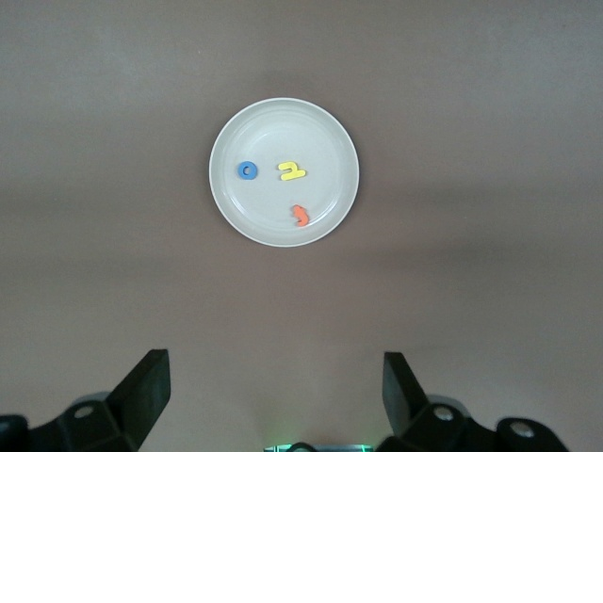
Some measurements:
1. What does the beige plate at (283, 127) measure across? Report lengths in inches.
Approximately 7.9 inches.
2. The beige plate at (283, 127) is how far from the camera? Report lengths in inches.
Looks like 19.0 inches.
